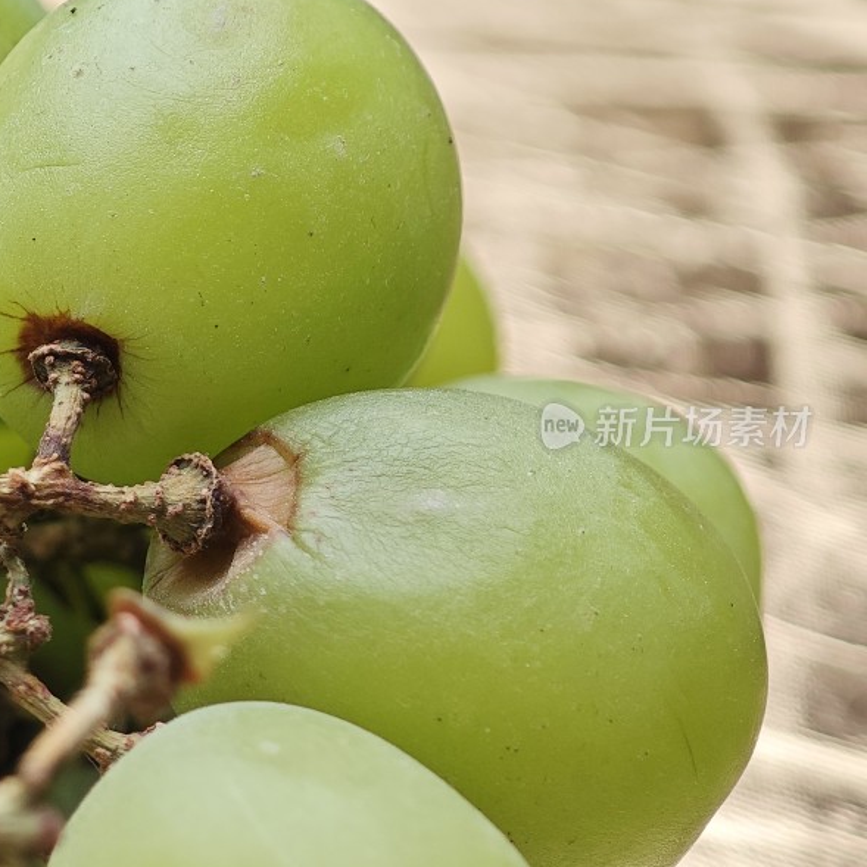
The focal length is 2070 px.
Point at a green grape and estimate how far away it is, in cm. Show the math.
Pixel: (654, 452)
Endpoints: (471, 379), (760, 538)
Size in the image = √((760 - 471)² + (538 - 379)²) = 330 px
Actual size ≈ 1.5 cm
Distance = focal length × actual size / size in the image = 2070 × 1.5 / 330 = 9.4 cm
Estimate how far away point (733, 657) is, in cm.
7.8
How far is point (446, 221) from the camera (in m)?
0.085
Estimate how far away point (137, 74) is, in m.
0.080
